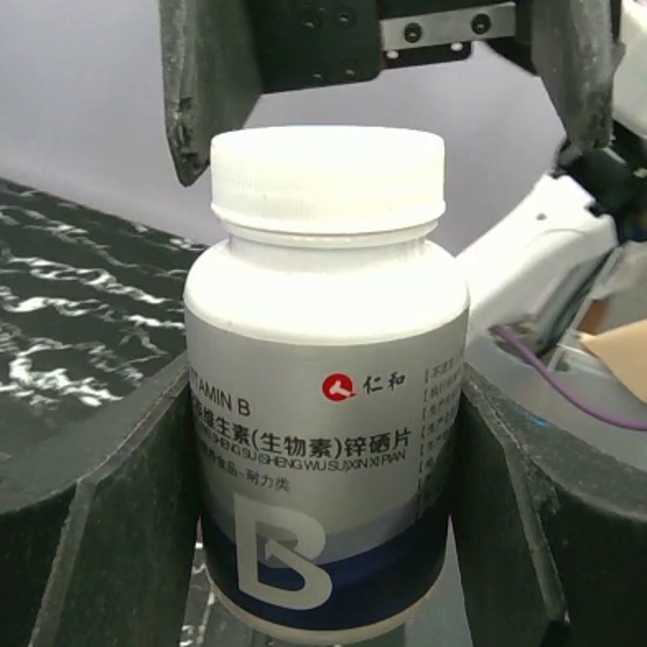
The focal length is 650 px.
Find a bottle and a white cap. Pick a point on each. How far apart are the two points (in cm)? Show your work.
Bottle: pixel (325, 316), depth ≈ 9.5 cm
White cap: pixel (285, 180), depth ≈ 9.2 cm
Difference in the image plane ≈ 2.0 cm
Depth difference = 9.5 - 9.2 = 0.3 cm
Distance = √(difference in the image plane² + depth difference²) = √(2.0² + 0.3²) = 2.0 cm
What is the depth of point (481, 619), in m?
0.106
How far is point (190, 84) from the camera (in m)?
0.130
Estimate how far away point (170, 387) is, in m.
0.119
